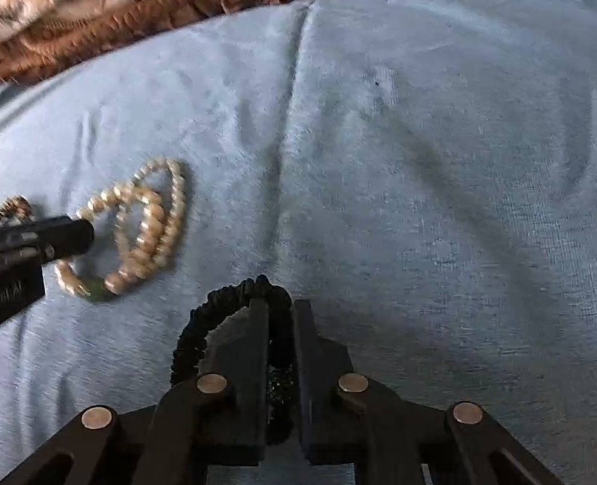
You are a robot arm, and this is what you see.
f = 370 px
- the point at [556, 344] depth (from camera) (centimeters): 10
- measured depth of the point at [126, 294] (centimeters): 16
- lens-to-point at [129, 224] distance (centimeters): 18
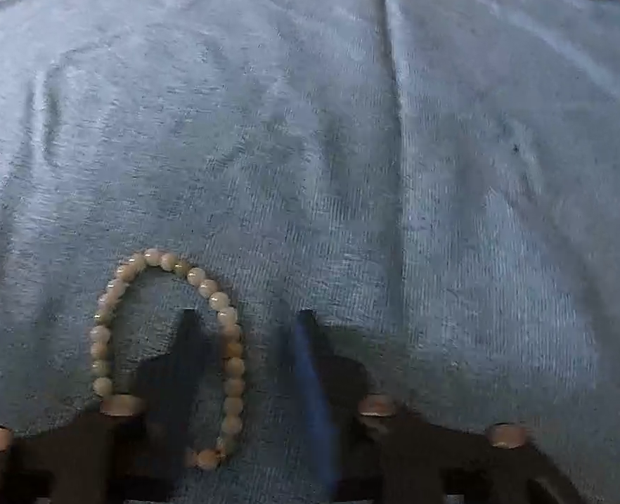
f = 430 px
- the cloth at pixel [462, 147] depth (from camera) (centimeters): 17
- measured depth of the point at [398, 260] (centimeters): 14
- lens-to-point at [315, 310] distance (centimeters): 13
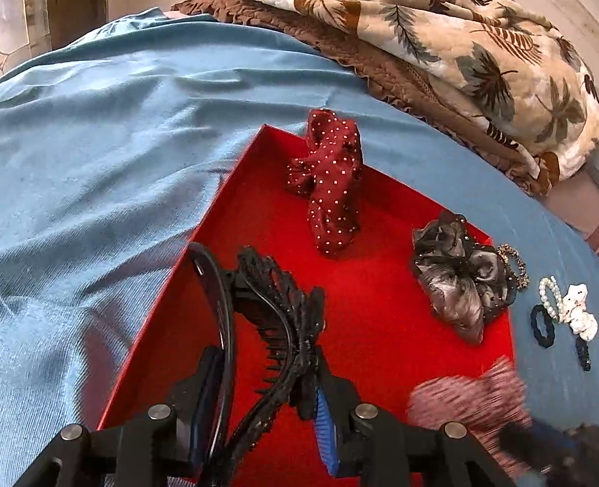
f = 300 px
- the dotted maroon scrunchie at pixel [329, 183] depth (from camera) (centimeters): 19
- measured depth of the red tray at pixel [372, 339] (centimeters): 18
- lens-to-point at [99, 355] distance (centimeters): 11
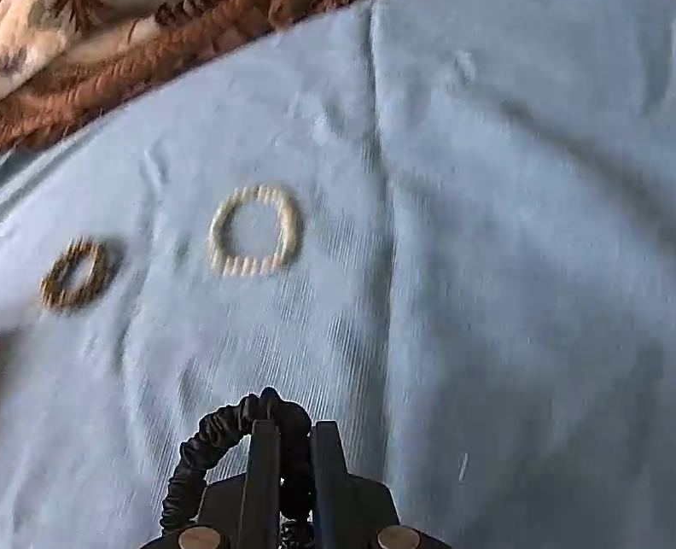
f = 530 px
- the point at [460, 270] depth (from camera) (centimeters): 19
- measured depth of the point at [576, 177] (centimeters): 20
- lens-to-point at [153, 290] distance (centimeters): 27
